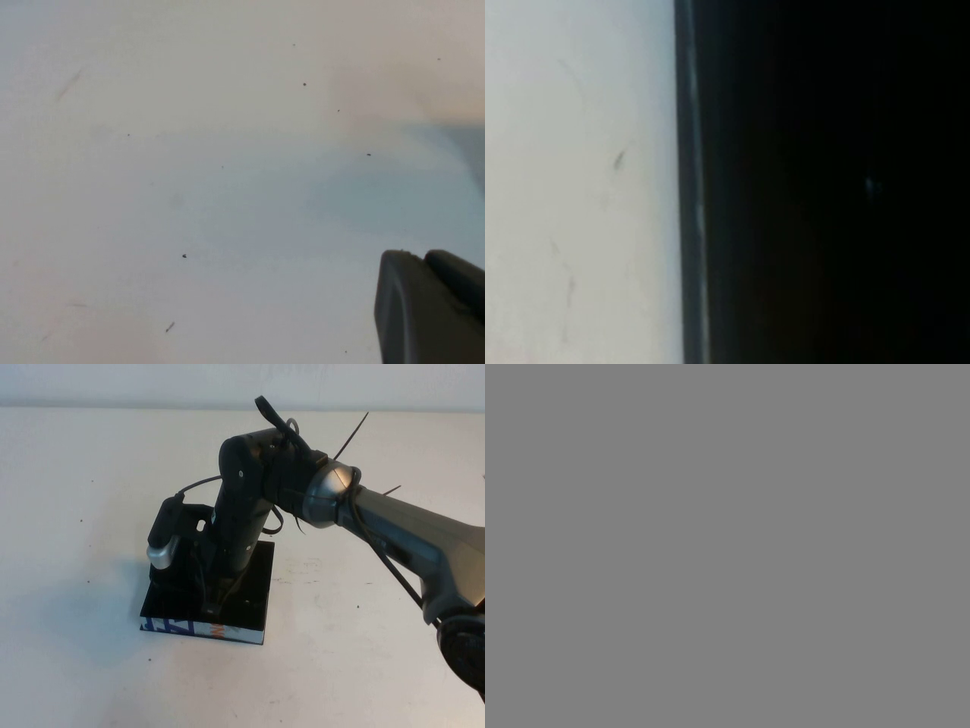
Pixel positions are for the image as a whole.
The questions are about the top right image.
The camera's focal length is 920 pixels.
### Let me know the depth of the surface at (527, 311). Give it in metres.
0.165 m

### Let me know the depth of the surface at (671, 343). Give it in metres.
0.167 m

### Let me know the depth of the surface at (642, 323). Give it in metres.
0.167 m

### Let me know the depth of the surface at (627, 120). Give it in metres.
0.164 m

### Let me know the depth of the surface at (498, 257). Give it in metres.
0.164 m

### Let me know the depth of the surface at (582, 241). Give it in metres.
0.165 m

